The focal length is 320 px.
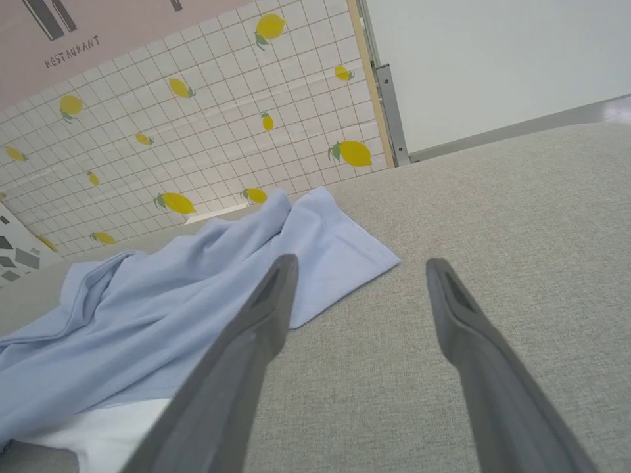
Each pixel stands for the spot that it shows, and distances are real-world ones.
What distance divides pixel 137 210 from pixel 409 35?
1.000 metres

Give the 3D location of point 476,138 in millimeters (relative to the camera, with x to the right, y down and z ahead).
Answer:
(545, -330, 1036)

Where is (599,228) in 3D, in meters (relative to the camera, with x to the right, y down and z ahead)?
(0.226, -0.006, 0.232)

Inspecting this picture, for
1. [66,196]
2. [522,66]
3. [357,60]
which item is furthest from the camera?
[66,196]

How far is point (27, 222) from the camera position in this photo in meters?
1.185

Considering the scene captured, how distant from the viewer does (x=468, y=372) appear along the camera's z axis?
0.075 meters

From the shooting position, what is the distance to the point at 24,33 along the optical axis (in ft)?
2.683

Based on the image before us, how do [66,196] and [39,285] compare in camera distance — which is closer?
[39,285]

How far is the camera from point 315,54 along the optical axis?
78.5 cm

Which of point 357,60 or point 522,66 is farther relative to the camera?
point 522,66

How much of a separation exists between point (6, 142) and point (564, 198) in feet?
4.474

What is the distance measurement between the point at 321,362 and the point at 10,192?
4.401ft

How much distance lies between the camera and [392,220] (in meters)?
0.329

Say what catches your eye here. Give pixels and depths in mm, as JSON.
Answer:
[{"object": "garment", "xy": [160, 315], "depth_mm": 291}, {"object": "white panel", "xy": [554, 58], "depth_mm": 874}]

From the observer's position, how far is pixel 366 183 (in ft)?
1.411

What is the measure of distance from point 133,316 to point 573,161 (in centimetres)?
46.1

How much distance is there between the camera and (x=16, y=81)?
89.3 cm

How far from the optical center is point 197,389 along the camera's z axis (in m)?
0.066
